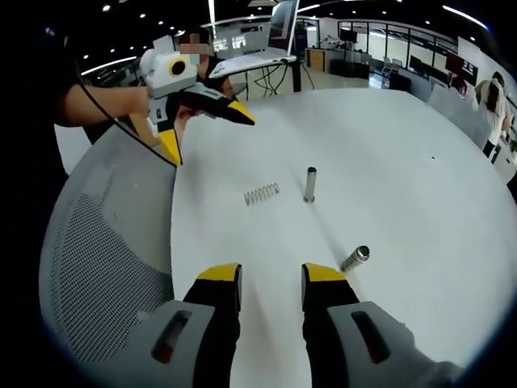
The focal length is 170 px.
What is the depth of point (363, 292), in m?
0.147
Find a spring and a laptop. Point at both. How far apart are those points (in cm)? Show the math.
Spring: pixel (261, 194), depth: about 26.0 cm
Laptop: pixel (277, 52), depth: about 45.1 cm
Offset in the image plane: about 49.2 cm
Depth offset = 45.1 - 26.0 = 19.1 cm
Total distance = sqrt(offset in the image plane^2 + depth offset^2) = sqrt(49.2^2 + 19.1^2) = 52.8 cm
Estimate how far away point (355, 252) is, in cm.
13.5
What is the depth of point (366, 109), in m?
0.442
